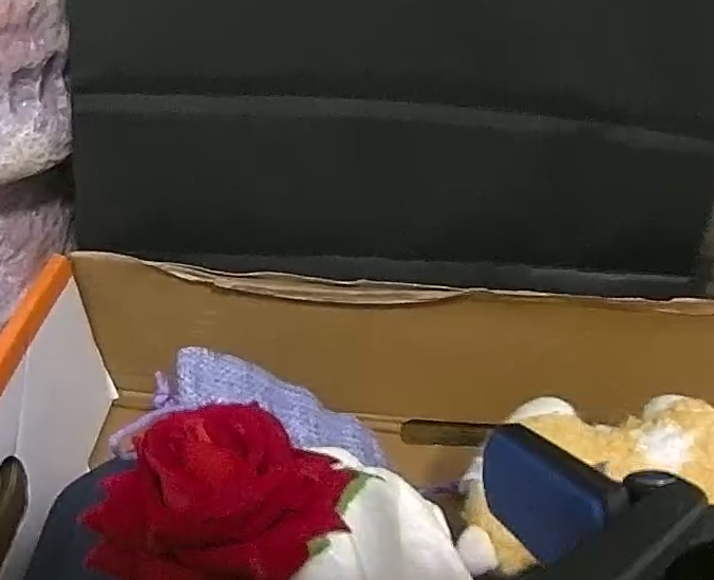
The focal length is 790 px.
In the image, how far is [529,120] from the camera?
28.1 centimetres

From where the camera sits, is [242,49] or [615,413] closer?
[242,49]

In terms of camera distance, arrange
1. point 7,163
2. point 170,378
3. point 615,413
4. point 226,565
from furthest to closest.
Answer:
1. point 615,413
2. point 7,163
3. point 170,378
4. point 226,565

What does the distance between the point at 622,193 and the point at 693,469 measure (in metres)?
0.11

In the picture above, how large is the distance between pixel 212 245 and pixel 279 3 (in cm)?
9.5

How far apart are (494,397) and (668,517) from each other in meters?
0.22

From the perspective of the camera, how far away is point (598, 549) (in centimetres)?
8.4

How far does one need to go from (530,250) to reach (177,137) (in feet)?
0.47

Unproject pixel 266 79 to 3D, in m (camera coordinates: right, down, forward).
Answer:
(-0.031, -0.074, 0.268)

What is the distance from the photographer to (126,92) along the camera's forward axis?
0.863 ft

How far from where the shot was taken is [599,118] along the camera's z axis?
0.28 meters

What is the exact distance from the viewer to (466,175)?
29.1cm

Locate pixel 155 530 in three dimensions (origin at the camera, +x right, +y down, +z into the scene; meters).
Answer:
(-0.042, 0.052, 0.160)

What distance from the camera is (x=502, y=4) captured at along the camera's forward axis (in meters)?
0.26

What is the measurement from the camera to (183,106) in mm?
268

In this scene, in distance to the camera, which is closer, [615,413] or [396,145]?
[396,145]

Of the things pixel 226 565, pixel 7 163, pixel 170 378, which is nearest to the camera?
pixel 226 565

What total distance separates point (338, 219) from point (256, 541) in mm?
158

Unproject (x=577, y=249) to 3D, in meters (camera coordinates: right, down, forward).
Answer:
(0.089, -0.015, 0.308)

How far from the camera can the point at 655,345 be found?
29.1 cm

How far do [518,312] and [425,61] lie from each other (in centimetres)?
9.5

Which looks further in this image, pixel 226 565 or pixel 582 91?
pixel 582 91

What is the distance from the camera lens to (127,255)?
0.906ft
